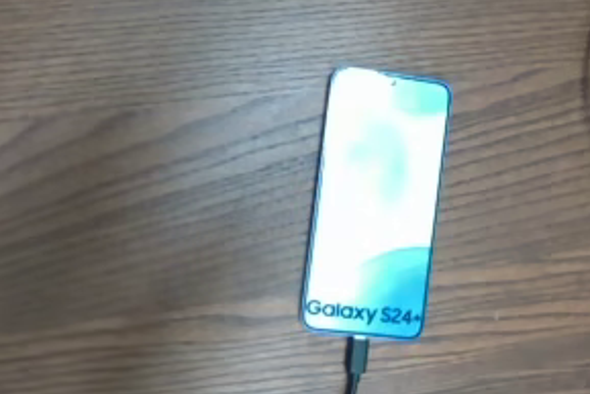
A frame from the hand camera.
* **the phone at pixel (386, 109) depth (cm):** 40.1
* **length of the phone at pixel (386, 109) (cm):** 15.7
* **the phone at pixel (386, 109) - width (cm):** 7.3
